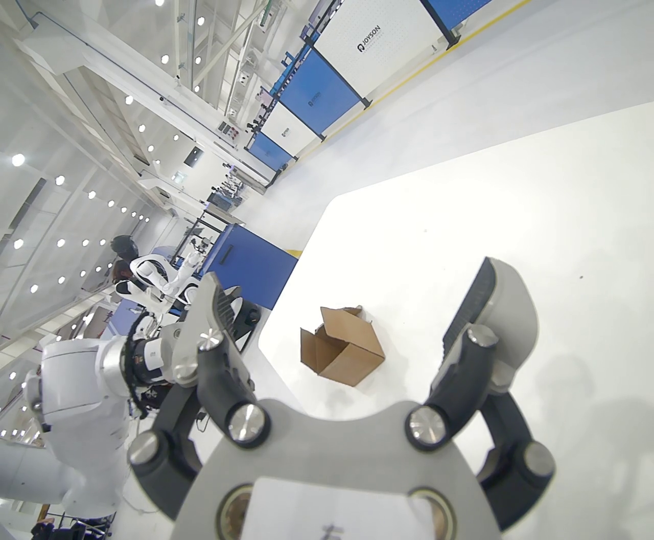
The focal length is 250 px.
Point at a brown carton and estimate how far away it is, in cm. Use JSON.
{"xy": [344, 353], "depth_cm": 37.1}
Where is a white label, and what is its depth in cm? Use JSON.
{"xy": [282, 511], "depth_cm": 4.3}
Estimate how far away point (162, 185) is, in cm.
598.2
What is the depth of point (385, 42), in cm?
289.0
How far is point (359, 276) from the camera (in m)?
0.565
